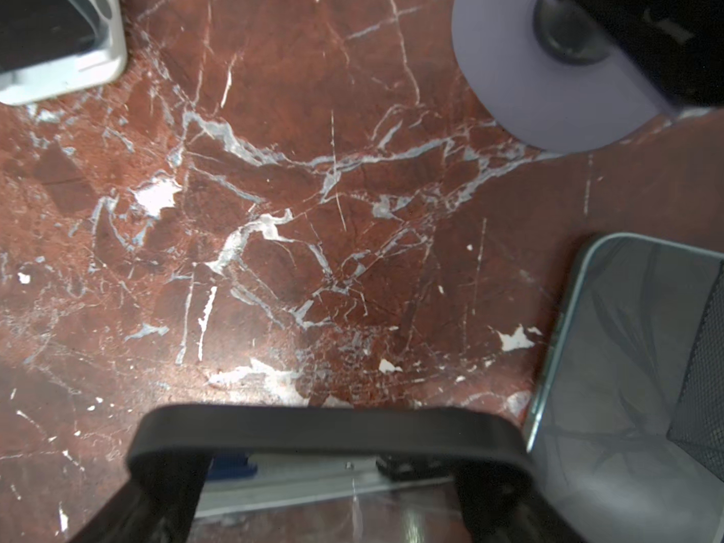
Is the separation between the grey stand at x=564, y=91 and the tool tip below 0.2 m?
yep

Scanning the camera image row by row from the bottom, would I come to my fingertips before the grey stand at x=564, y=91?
Yep.

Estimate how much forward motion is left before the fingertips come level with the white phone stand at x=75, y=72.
Looks like 9.3 cm.

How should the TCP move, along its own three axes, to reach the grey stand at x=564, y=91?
Move the gripper 8.5 cm right, 8.0 cm up and 7.2 cm forward.

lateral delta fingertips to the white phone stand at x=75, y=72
Estimate: 10.4 cm left.

